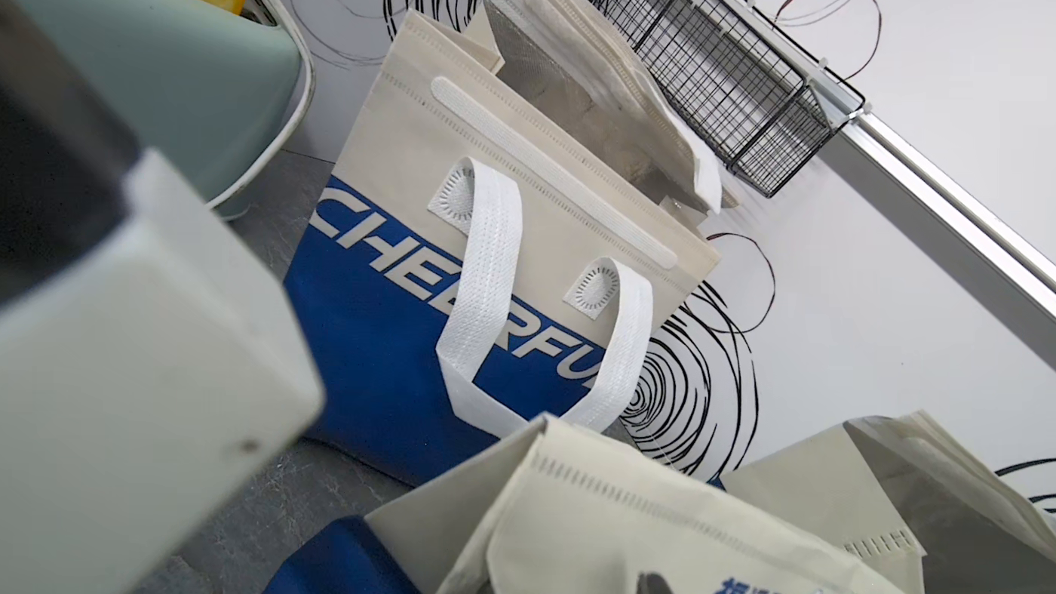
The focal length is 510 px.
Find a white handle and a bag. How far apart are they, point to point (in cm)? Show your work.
White handle: at (494, 231), depth ≈ 22.0 cm
Bag: at (489, 275), depth ≈ 21.9 cm
Offset across the image ≈ 1.8 cm
Depth offset = 22.0 - 21.9 = 0.1 cm
Total distance = sqrt(offset across the image^2 + depth offset^2) = sqrt(1.8^2 + 0.1^2) = 1.8 cm
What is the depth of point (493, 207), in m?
0.22
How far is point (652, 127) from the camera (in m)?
0.30
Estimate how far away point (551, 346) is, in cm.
30.0
